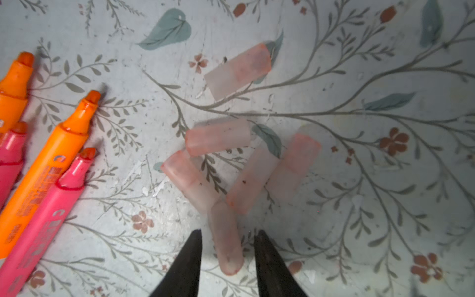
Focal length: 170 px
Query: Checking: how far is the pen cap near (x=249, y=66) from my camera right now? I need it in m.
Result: 0.090
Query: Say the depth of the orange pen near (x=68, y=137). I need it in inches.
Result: 3.8
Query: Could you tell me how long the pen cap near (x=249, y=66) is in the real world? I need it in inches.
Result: 1.4
